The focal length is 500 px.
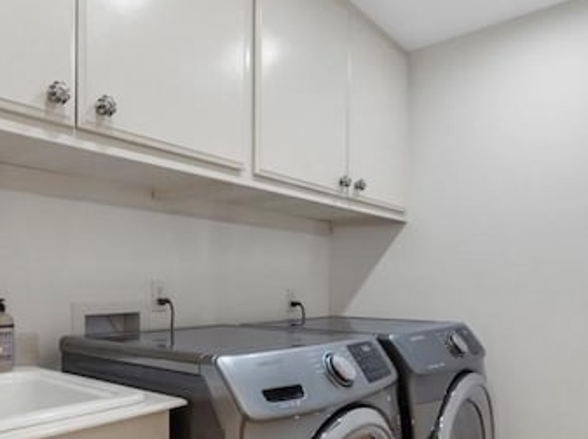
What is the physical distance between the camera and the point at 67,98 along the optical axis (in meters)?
1.10

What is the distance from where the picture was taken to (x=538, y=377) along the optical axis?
2201 mm

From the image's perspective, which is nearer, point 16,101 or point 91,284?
point 16,101

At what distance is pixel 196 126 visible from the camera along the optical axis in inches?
55.9

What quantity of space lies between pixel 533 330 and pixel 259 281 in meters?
1.19

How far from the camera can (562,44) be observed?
2.34 meters

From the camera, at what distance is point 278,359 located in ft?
3.68

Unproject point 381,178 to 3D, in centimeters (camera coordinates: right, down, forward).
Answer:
(38, -17, 236)

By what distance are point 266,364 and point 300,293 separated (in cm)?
145

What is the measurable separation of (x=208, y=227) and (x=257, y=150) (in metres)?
0.51

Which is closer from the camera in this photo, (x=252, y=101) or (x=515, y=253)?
(x=252, y=101)

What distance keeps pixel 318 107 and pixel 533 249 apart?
3.70 ft

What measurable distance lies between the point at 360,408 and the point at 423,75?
74.4 inches

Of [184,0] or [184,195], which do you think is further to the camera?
[184,195]

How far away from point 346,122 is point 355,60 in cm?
28

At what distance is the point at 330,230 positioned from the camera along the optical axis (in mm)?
2800

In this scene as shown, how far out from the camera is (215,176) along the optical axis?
1.50 meters

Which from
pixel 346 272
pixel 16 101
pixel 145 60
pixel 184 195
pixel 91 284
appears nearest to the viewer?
pixel 16 101

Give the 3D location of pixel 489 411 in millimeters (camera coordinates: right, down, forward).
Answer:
(733, 739, 1914)

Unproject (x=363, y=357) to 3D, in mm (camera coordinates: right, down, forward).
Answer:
(188, 387, 1372)

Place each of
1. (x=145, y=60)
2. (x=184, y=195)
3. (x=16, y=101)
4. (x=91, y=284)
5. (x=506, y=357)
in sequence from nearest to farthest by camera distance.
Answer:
1. (x=16, y=101)
2. (x=145, y=60)
3. (x=91, y=284)
4. (x=184, y=195)
5. (x=506, y=357)

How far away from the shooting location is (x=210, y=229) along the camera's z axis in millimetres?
2024

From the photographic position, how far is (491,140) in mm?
2442
